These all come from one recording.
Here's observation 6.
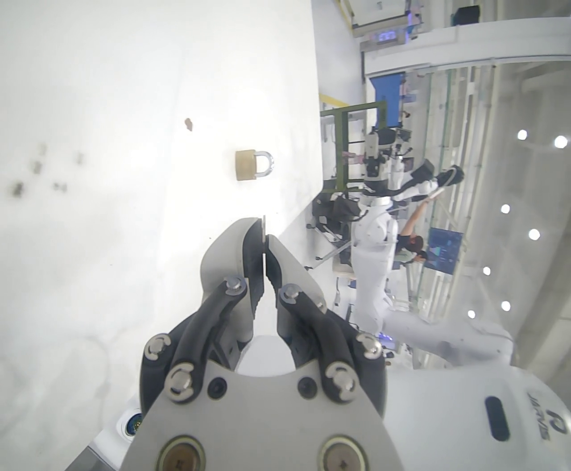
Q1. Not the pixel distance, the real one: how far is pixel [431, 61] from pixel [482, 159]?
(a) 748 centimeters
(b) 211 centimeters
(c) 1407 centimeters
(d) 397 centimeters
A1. b

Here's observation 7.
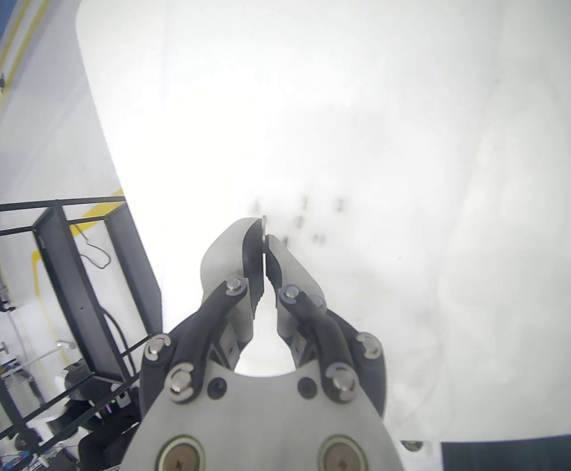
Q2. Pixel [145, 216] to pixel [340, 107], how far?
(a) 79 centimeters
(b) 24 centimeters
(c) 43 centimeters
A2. b

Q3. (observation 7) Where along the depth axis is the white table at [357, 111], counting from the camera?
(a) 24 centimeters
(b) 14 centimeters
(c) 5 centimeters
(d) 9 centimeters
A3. b

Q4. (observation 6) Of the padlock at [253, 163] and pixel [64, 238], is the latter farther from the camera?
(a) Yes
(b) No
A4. b

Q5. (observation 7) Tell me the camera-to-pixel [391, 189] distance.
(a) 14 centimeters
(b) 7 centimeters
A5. a

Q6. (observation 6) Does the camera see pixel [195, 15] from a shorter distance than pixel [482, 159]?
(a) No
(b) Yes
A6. b

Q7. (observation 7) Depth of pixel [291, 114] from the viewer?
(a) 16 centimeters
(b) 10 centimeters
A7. a

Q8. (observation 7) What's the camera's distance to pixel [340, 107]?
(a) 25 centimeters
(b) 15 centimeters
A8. b

